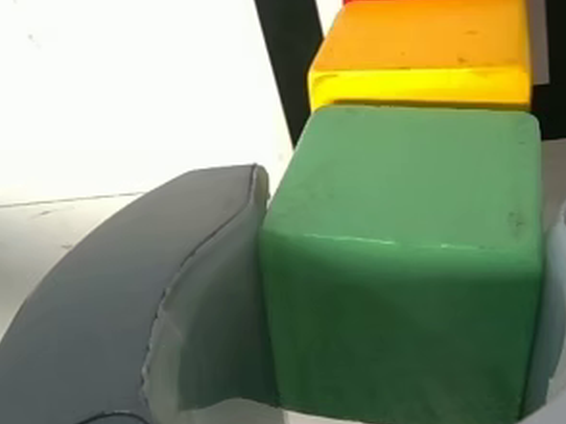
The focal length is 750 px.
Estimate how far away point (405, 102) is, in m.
0.139
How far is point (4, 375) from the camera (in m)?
0.082
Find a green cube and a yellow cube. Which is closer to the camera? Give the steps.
Green cube: at (401, 227), depth ≈ 10.5 cm
Yellow cube: at (453, 50), depth ≈ 14.1 cm
Depths: 10.5 < 14.1
Closer: green cube
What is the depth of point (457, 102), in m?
0.136
